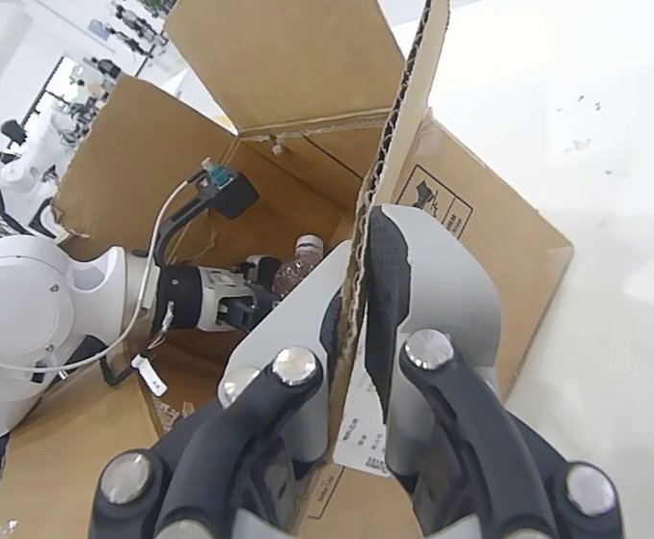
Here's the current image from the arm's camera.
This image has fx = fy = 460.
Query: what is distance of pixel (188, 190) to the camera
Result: The depth at pixel (188, 190) is 44.6 cm.
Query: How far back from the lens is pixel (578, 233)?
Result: The photo places pixel (578, 233) at a depth of 30.6 cm.
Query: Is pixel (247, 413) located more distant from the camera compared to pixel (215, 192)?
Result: No
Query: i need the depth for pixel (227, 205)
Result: Pixel (227, 205) appears at a camera distance of 40.4 cm.
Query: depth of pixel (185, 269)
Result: The photo places pixel (185, 269) at a depth of 41.6 cm.
